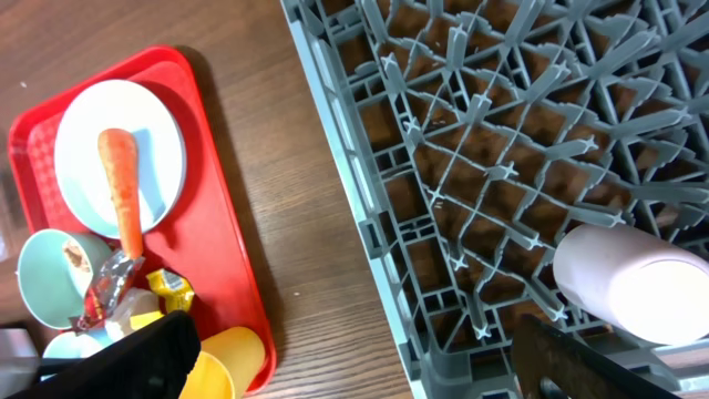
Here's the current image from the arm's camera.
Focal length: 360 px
Input: what correction lines the end effector up with the yellow cup? horizontal and vertical
Measure in cm.
Output: Move the gripper 11.6 cm to the left and 21.3 cm down.
Input: Where does the red tray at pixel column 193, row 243 sit, left or right, with respect to the gripper?
Output: Hmm, left.
Input: Which way should the end effector shift to line up with the smooth orange carrot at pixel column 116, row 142, left or right?
Output: Pretty sure it's left.
Input: How far to go forward till I'm level with the yellow cup, in cm?
Output: 18.1 cm ahead.
Input: How much approach distance remains between the fingertips and the red tray, in cm?
Output: 28.8 cm or so.
